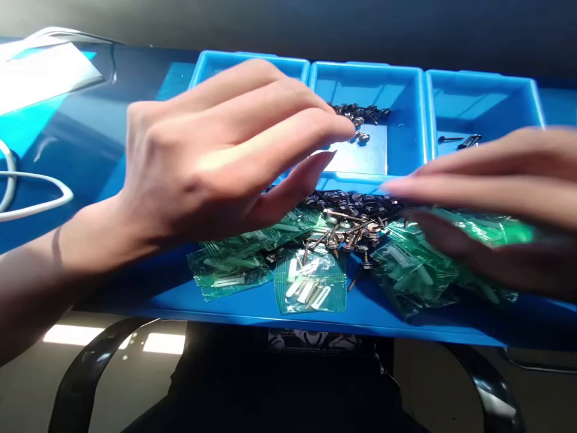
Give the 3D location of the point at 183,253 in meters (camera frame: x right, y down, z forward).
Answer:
(-0.086, 0.040, 0.158)

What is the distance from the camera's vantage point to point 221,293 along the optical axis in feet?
0.526

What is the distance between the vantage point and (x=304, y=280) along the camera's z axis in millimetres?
161

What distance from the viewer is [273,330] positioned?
262mm

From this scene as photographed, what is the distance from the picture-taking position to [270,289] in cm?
16.2

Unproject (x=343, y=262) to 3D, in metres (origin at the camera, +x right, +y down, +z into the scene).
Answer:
(0.049, 0.054, 0.169)

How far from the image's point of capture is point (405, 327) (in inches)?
6.18

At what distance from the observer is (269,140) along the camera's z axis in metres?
0.065

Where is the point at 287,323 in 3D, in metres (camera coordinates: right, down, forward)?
(0.000, 0.118, 0.159)

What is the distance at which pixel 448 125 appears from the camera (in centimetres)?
21.8

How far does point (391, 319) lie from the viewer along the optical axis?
15.8cm

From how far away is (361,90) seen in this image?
185 mm
